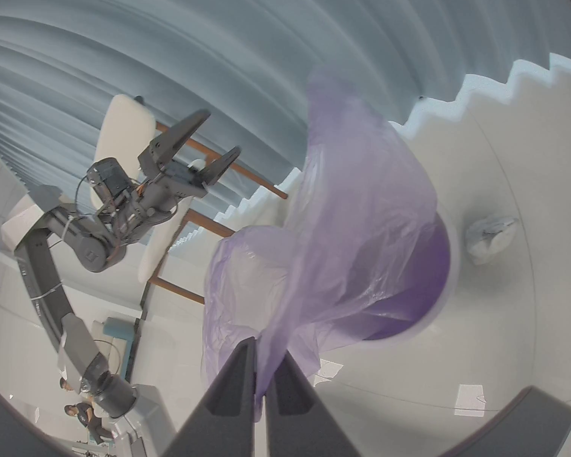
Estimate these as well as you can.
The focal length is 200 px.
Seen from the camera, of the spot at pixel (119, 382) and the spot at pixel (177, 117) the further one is the spot at pixel (177, 117).
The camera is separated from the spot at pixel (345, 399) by 0.359 m.
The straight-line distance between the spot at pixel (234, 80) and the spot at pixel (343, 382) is 0.958 m.
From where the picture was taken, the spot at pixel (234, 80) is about 0.572 m away.
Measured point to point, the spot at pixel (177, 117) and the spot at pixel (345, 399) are 1.060 m apart.
